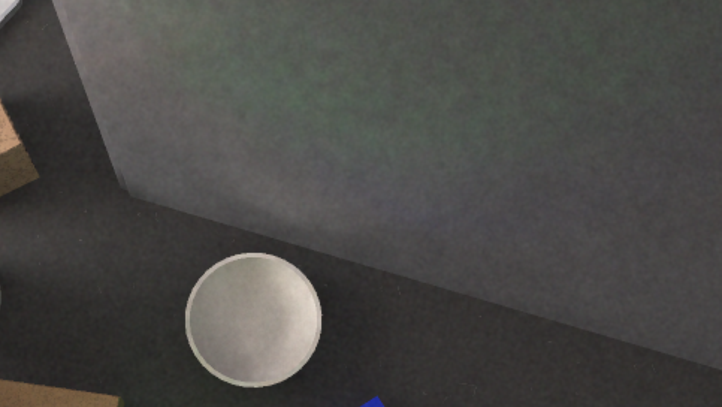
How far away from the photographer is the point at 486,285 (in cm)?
79.0

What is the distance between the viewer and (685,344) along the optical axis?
2.597 feet

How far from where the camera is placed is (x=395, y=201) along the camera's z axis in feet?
2.255

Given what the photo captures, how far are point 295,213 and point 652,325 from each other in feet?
0.760

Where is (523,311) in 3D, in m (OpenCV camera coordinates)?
(0.108, 0.072, 0.824)

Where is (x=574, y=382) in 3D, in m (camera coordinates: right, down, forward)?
(0.139, 0.117, 0.812)

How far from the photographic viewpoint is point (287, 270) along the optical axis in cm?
79.7

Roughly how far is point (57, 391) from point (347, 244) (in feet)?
0.682

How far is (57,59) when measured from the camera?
85.7 centimetres

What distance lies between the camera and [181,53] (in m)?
0.573

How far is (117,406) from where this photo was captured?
757mm

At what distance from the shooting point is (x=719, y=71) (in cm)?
45.6

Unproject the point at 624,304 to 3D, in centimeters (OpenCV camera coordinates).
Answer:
(15.7, 6.1, 74.8)

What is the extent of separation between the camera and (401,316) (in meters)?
0.817
